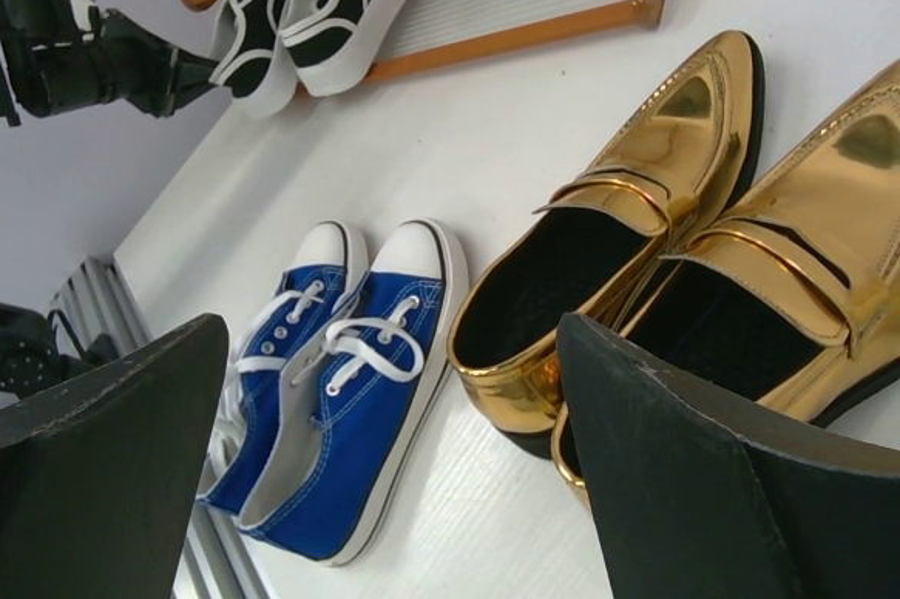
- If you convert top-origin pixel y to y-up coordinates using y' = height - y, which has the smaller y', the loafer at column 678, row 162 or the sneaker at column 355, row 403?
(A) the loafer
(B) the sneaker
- (B)
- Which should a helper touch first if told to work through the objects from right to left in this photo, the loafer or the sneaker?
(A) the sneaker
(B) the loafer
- (B)
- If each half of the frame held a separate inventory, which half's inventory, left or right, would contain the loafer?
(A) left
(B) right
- (B)
